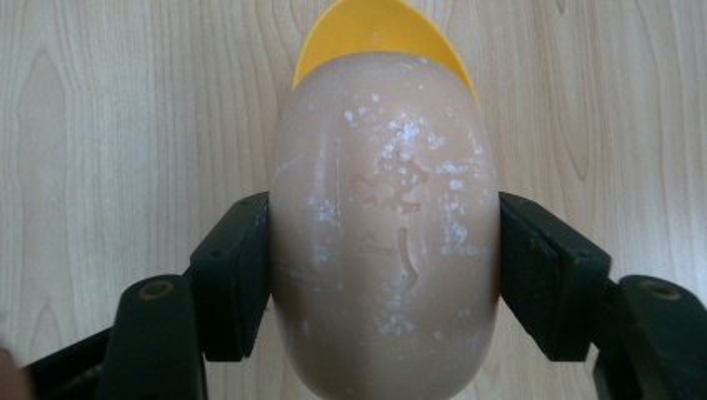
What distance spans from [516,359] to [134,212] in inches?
8.41

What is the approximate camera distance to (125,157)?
184 mm

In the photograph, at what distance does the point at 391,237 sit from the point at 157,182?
0.16 meters

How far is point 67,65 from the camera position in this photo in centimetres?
18.5

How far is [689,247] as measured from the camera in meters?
0.21

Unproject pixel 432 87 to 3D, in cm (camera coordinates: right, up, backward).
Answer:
(1.8, 2.5, -8.0)

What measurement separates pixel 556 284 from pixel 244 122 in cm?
16.5

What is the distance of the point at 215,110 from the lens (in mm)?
189

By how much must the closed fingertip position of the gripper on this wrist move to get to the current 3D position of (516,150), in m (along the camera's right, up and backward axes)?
(0.083, 0.034, -0.090)

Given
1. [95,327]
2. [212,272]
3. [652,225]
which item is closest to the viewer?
[212,272]

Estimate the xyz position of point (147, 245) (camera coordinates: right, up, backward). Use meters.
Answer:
(-0.103, -0.023, -0.181)

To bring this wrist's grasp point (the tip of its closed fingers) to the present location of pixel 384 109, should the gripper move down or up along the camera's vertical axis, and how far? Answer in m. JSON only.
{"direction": "up", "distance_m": 0.025}

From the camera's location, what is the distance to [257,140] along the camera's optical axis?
0.624ft

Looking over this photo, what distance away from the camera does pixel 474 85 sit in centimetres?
20.3

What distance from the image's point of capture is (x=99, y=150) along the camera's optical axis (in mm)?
183

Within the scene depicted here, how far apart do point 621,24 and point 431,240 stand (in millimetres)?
231

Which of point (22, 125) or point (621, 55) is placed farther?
point (621, 55)

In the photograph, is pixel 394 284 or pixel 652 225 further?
pixel 652 225

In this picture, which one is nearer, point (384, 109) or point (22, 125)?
point (384, 109)

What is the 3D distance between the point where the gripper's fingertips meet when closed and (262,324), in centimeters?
10.6

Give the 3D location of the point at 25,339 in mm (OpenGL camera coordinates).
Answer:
(-157, -67, -174)

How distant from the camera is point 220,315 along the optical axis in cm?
6.8

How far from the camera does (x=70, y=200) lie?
7.08 inches

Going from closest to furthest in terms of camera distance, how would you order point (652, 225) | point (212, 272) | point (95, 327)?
point (212, 272)
point (95, 327)
point (652, 225)

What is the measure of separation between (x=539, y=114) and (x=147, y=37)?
8.58 inches

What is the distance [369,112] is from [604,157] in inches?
7.60

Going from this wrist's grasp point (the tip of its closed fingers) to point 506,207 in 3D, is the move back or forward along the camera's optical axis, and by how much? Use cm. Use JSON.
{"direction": "back", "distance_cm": 2.6}
